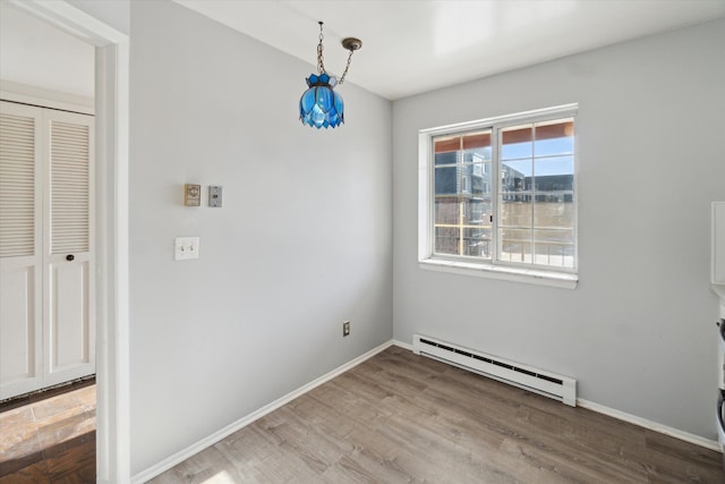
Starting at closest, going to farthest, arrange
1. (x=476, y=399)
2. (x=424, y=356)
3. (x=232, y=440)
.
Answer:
(x=232, y=440)
(x=476, y=399)
(x=424, y=356)

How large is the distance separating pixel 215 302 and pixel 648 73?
10.1 feet

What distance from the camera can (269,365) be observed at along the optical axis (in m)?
2.35

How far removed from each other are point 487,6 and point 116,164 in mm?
2092

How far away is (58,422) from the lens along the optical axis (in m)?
2.22

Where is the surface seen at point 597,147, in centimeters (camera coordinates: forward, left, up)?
(230, -162, 65)

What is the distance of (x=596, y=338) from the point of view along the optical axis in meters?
2.35

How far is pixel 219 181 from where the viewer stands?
202 centimetres

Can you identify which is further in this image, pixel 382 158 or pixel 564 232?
pixel 382 158

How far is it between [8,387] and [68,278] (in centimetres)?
85

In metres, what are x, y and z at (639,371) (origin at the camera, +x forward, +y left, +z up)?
(2.20, -1.83, -0.85)

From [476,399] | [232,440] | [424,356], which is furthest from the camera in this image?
[424,356]

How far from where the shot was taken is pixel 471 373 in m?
2.91

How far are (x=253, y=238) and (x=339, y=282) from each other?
93 centimetres

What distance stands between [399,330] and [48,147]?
11.2 ft

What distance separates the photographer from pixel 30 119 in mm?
2539

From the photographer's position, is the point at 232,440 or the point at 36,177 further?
the point at 36,177

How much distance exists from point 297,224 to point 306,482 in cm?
159

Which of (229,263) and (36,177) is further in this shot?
(36,177)

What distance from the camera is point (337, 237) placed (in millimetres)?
2840

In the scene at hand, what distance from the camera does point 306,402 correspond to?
2.45m

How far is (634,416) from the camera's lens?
222 cm

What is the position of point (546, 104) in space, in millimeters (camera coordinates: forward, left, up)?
(2500, -1381, 1028)
